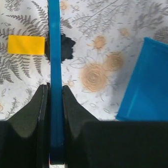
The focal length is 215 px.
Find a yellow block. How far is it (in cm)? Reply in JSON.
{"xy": [27, 45], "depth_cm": 29.4}
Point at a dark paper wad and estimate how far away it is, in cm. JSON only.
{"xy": [67, 47], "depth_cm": 31.0}
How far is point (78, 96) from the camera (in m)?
0.334
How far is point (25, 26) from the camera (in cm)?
31.8
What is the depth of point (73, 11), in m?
0.331
